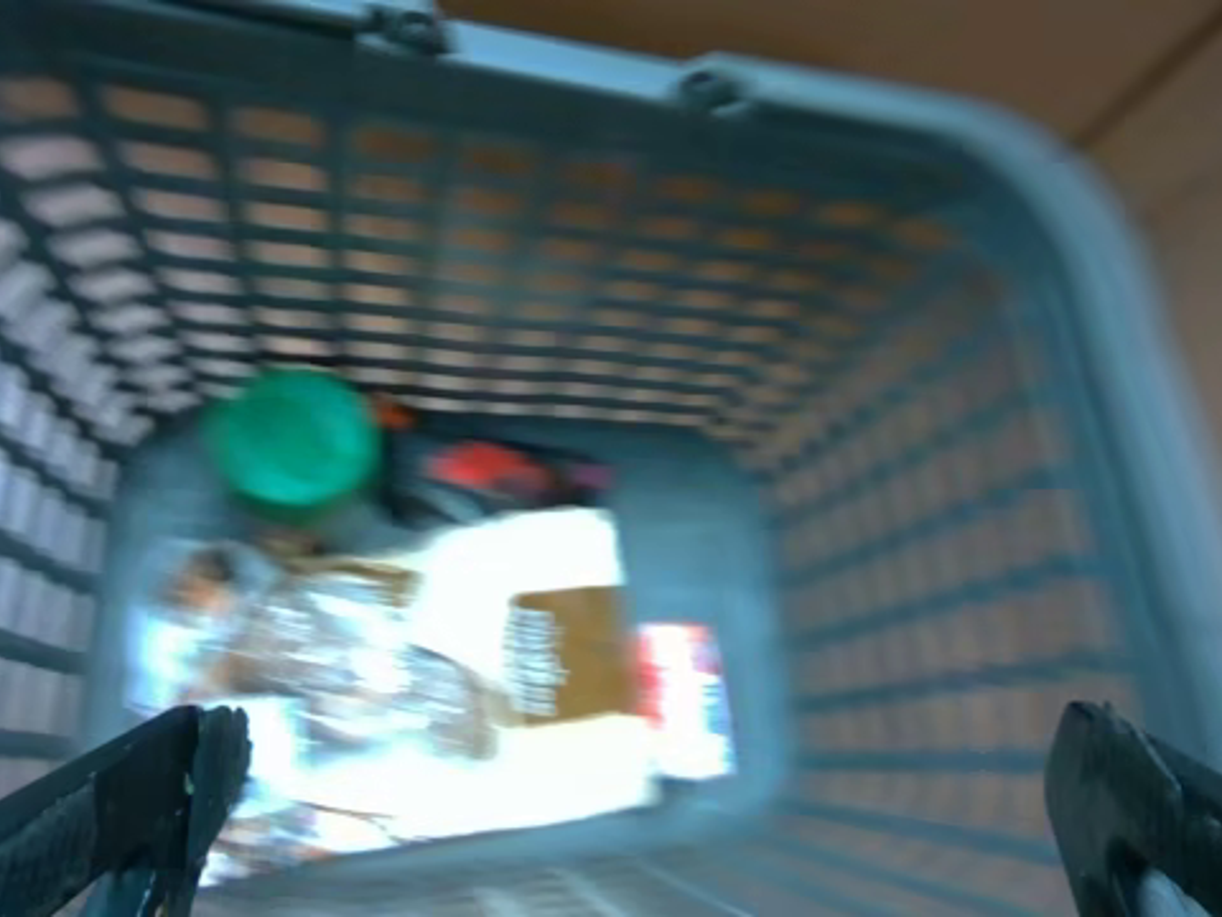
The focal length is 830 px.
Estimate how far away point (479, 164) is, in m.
0.296
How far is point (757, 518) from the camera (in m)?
0.506
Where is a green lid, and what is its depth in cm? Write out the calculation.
Position in the image: (294, 444)
Opposite edges: (231, 484), (360, 398)
Size in pixels = √((360 − 231)² + (484 − 398)²) = 155 px
True size ≈ 6.5 cm
Distance = focal length × true size ÷ size in pixels = 830 × 6.5 ÷ 155 = 34.8 cm
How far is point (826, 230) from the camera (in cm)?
34.6
